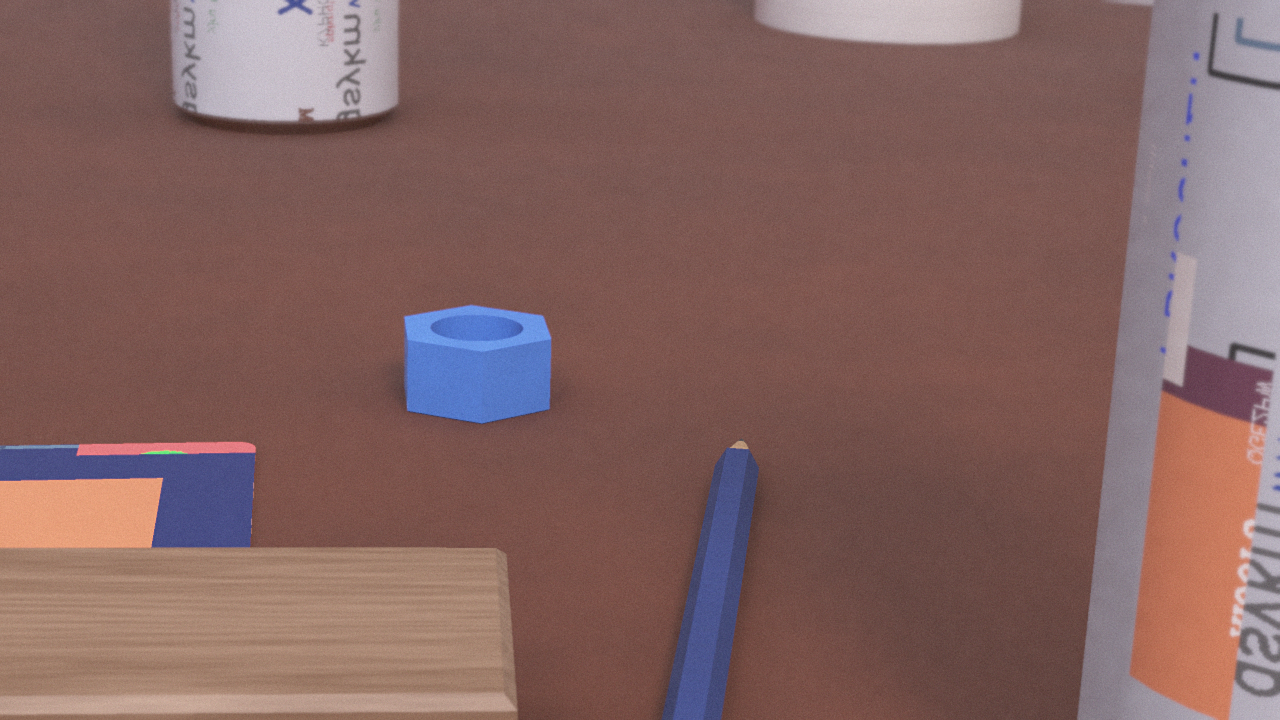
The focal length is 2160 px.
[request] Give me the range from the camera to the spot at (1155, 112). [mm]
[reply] 216 millimeters
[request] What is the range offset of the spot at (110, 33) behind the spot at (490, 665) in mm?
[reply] 542 millimeters
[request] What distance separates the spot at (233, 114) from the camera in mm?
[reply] 614 millimeters
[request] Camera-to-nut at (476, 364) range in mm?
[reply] 380 millimeters
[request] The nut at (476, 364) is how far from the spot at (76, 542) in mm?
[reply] 84 millimeters
